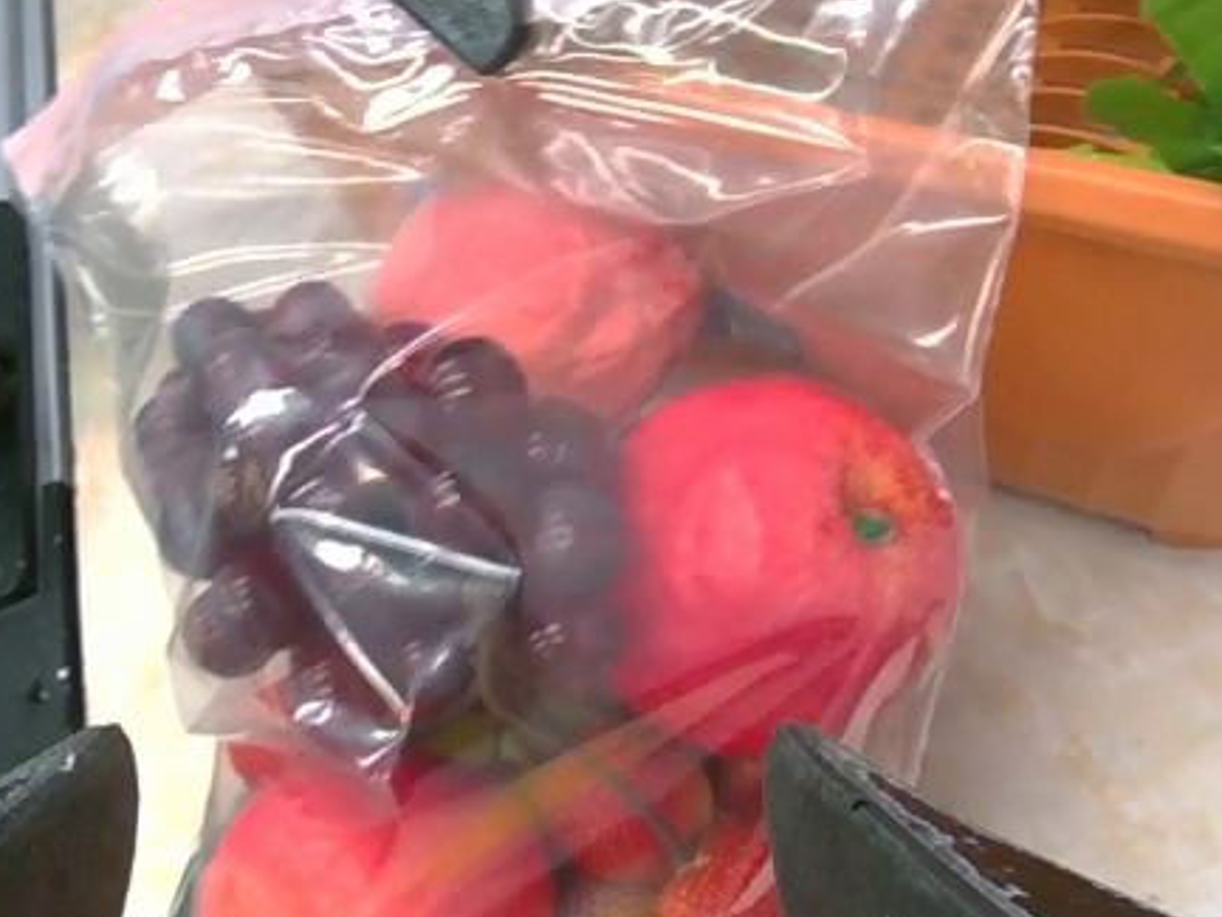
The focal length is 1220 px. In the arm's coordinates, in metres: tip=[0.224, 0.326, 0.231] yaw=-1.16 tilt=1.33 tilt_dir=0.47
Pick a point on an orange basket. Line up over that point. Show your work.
Orange basket: at (1217, 407)
Where the gripper would land: (592, 912)
Gap right in the image ≈ 0.138 m
Gap up in the image ≈ 0.100 m
Image right, in the arm's axes = (cos(yaw), sin(yaw)) = (cos(-1.16), sin(-1.16)) = (0.399, -0.917)
Image up, in the arm's axes = (-sin(yaw), cos(yaw)) = (0.917, 0.399)
Move = gap right * image right + gap up * image up = 0.138 * (0.399, -0.917) + 0.100 * (0.917, 0.399) = (0.147, -0.087) m
Goal = tip + move = (0.224, 0.326) + (0.147, -0.087) = (0.371, 0.239) m
Length of the move = sqrt(0.147^2 + (-0.087)^2) = 0.171 m
Lined up already (within 0.02 m)? 0.171 >= 0.02, so no
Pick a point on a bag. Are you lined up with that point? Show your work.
Bag: at (546, 320)
Where the gripper would land: (592, 912)
Gap right in the image ≈ 0.005 m (as if seen from straight overhead; perspective puts the point's pixel left of the landing spot)
Gap up in the image ≈ 0.101 m
Image right, in the arm's axes = (cos(yaw), sin(yaw)) = (cos(-1.16), sin(-1.16)) = (0.399, -0.917)
Image up, in the arm's axes = (-sin(yaw), cos(yaw)) = (0.917, 0.399)
Move = gap right * image right + gap up * image up = 0.005 * (0.399, -0.917) + 0.101 * (0.917, 0.399) = (0.095, 0.036) m
Goal = tip + move = (0.224, 0.326) + (0.095, 0.036) = (0.319, 0.362) m
Length of the move = sqrt(0.095^2 + 0.036^2) = 0.102 m
Lined up (within 0.02 m)? 0.102 >= 0.02, so no
